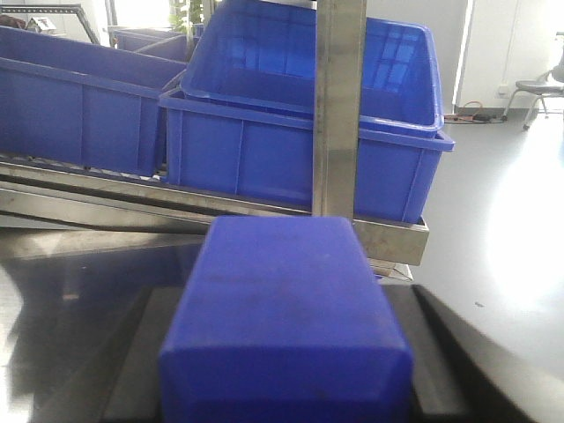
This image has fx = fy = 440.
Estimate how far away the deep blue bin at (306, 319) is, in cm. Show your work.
Real size ≈ 3.9 cm
Edge pixels: (174, 319), (396, 319)
Size in the image = 396 - 174 = 222 px
Depth = focal length * real size / size in the image = 440 * 3.9 / 222 = 7.7 cm
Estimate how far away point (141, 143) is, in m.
0.785
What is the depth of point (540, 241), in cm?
230.7
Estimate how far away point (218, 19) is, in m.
0.832
